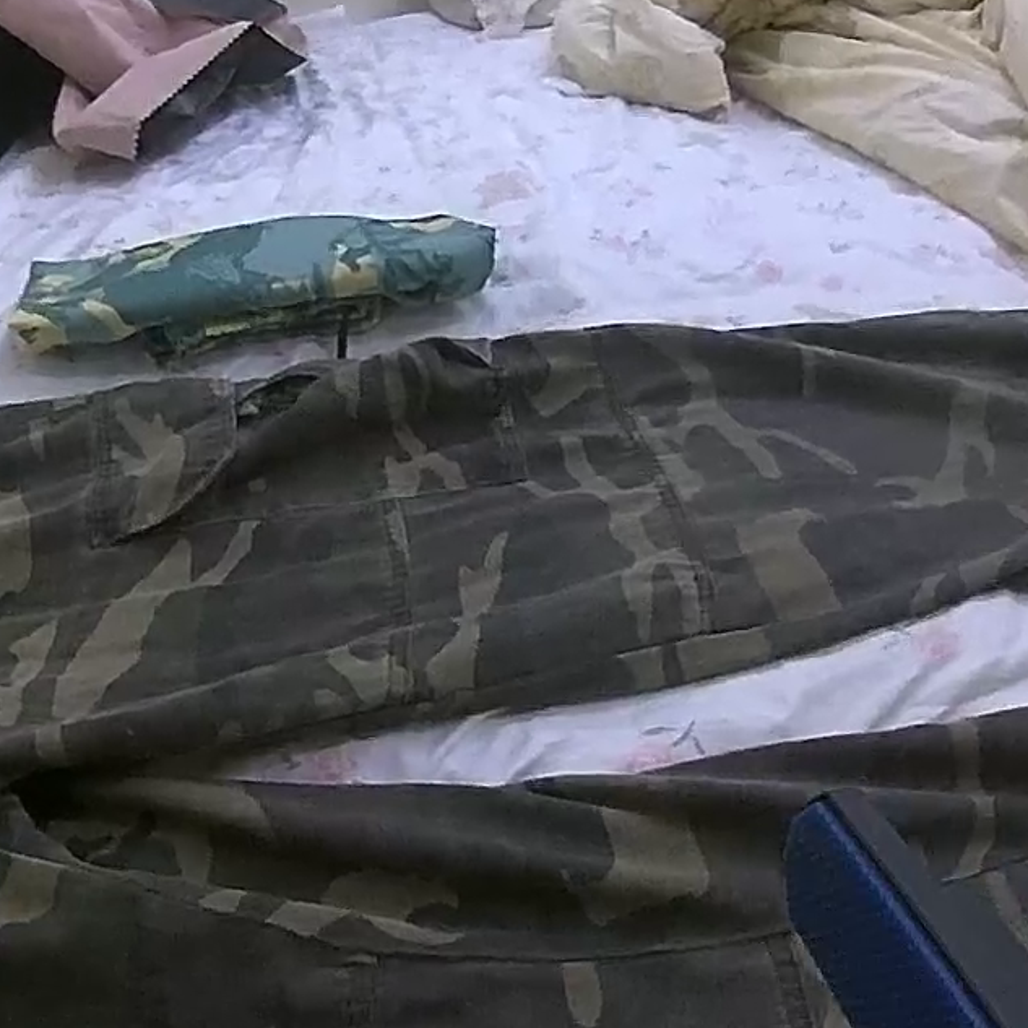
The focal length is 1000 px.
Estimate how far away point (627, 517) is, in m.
0.446
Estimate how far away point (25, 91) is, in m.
1.107
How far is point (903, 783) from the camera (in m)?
0.302
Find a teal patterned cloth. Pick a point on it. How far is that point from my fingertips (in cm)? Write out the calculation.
Where the fingertips would meet: at (383, 792), depth ≈ 12.9 cm
Teal patterned cloth: at (310, 268), depth ≈ 59.9 cm
Forward = object depth - fingertip depth = 59.9 - 12.9 = 47.0 cm
Right of the fingertips ≈ -4.1 cm
Down from the fingertips ≈ -18.8 cm
Straight-line distance = sqrt(forward^2 + right^2 + down^2) = sqrt(47.0^2 + (-4.1)^2 + (-18.8)^2) = 50.8 cm
